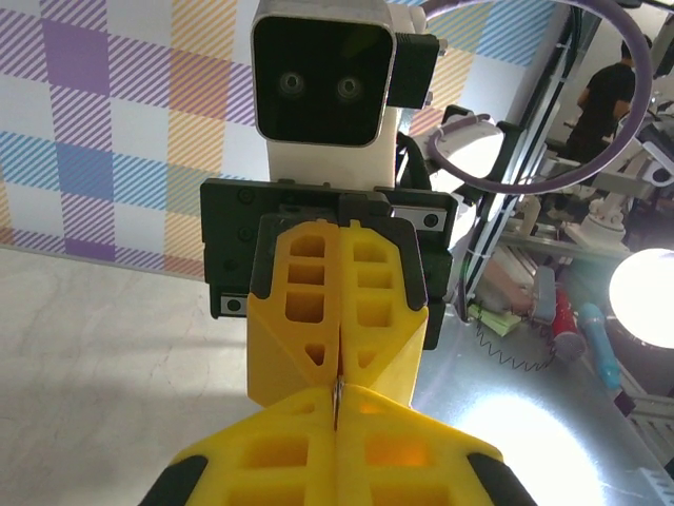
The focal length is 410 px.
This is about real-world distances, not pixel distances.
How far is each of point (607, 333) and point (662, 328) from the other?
0.271 metres

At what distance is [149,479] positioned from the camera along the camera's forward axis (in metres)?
0.405

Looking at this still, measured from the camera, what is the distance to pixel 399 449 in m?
0.073

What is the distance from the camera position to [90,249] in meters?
0.754

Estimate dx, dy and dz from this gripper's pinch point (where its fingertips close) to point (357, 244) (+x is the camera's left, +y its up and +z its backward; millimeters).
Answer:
(-8, 38, -37)

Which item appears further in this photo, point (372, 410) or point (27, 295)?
point (27, 295)

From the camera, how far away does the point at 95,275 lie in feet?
2.127

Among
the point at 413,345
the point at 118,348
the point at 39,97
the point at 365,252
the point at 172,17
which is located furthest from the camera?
the point at 39,97

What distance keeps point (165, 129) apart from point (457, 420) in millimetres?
614

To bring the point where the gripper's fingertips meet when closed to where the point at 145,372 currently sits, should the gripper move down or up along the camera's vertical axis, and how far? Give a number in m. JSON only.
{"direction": "down", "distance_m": 0.112}

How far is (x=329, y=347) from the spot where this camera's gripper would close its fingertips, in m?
0.016

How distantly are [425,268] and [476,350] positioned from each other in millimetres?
586

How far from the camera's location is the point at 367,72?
12.8cm

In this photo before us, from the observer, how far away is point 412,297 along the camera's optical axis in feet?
0.379

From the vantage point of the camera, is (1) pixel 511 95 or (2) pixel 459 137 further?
(1) pixel 511 95

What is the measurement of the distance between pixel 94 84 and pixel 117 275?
0.962ft

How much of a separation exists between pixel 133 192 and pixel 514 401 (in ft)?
2.290

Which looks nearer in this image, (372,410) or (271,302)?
(372,410)

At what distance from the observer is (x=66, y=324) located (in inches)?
21.71

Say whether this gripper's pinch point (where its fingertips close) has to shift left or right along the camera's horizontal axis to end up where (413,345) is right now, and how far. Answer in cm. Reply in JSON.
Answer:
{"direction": "right", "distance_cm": 2.1}

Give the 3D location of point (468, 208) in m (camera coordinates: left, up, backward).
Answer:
(-0.156, 0.052, -0.469)

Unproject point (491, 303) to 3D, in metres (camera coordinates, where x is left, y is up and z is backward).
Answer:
(-0.303, -0.092, -0.781)

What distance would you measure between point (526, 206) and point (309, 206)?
117.0 cm

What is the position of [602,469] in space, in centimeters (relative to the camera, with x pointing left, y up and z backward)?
(-35.6, -28.2, -53.7)

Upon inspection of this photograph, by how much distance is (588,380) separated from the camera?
0.688 m

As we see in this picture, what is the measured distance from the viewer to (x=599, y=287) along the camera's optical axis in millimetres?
1086

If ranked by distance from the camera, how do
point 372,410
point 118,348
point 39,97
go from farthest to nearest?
point 39,97, point 118,348, point 372,410
